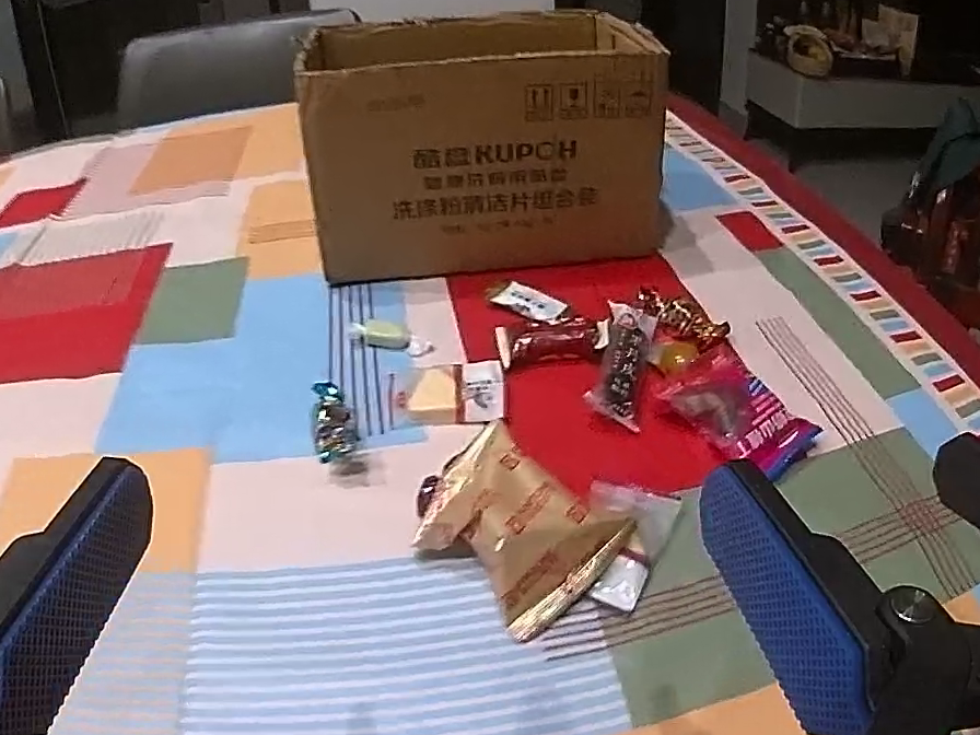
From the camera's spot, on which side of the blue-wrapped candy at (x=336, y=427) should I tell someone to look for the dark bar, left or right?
Right.

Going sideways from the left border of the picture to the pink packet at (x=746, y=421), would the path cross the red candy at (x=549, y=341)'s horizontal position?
Yes.

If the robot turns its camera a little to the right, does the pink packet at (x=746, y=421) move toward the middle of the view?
Yes.

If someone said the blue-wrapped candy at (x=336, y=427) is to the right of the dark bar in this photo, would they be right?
No.

